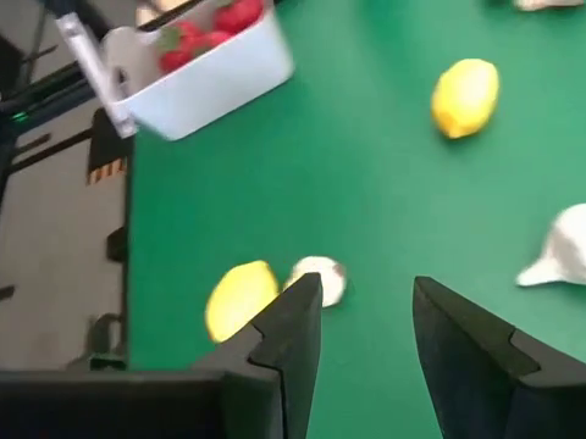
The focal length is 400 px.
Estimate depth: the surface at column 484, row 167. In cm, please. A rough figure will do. around 32 cm
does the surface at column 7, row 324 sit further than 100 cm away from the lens yes
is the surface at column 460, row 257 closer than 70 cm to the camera yes
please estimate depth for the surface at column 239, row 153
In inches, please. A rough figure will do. around 17 in
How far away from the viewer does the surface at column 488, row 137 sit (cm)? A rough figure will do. around 33 cm
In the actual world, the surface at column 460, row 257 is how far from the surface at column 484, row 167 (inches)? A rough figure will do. around 3 in
